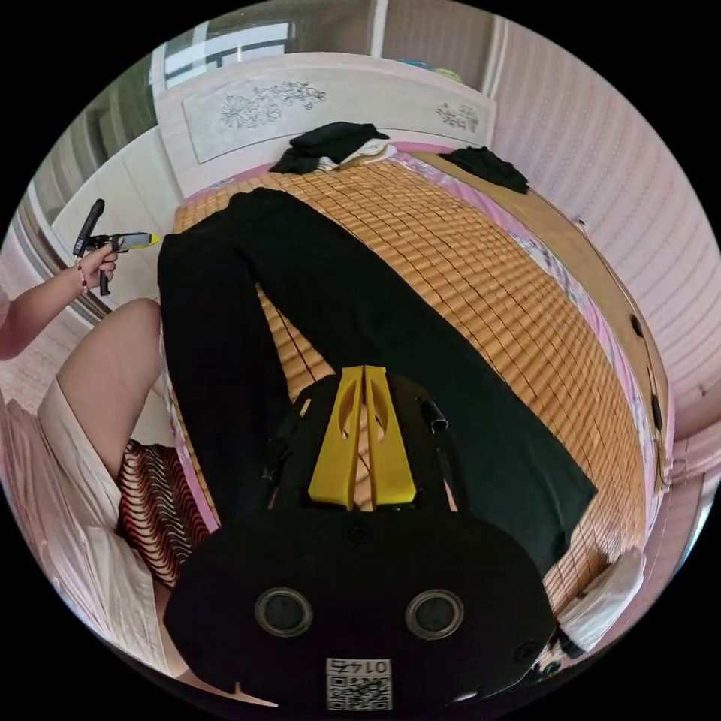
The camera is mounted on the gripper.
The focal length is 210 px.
camera to pixel x=517, y=243 distance pls
Measure in meters.
=> 0.463 m
Seen from the camera, which is farther off, pixel x=251, y=376 or pixel x=224, y=218?
=> pixel x=224, y=218
What's the camera depth reading for pixel x=176, y=457 (meters)?
=> 0.219 m
How far does pixel x=251, y=376 sit from pixel x=517, y=243 (meters)?
=> 0.751 m
